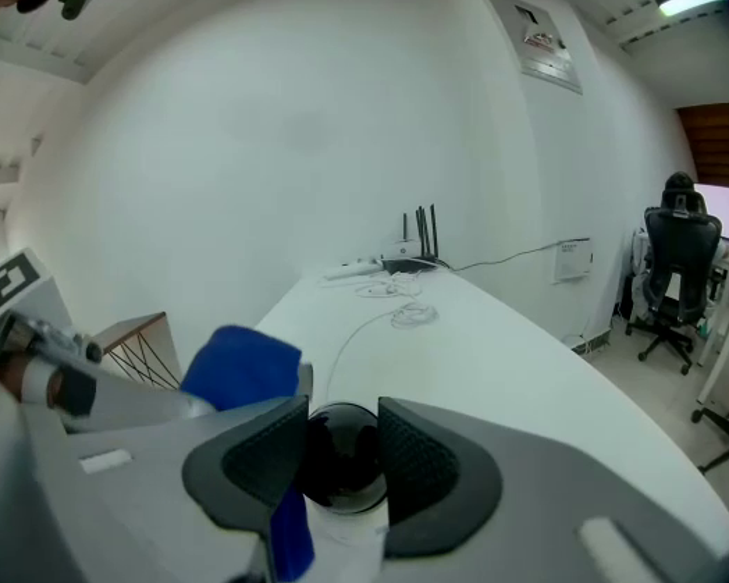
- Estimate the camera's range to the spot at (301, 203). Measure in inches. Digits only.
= 35
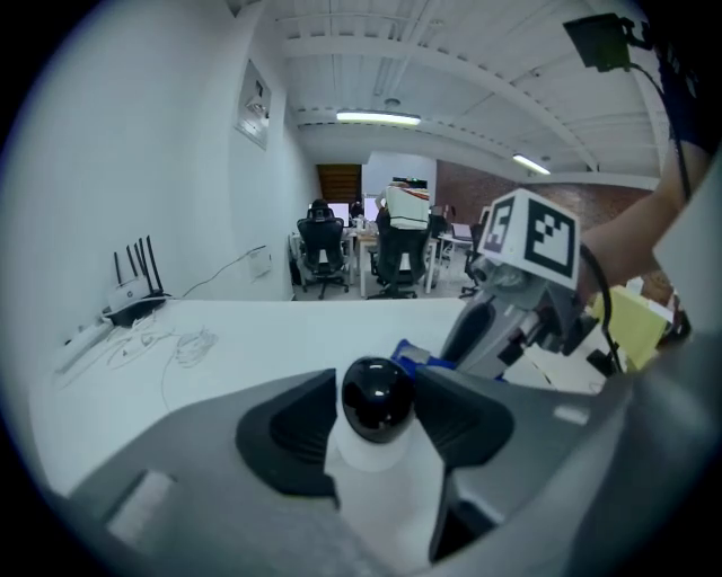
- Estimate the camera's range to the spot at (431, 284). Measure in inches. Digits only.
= 94
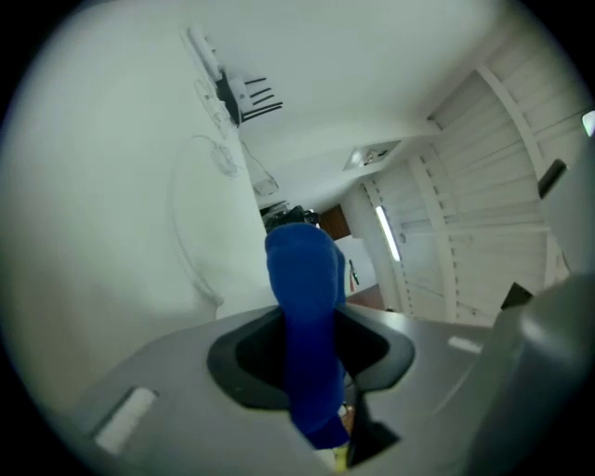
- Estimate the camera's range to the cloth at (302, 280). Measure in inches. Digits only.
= 4
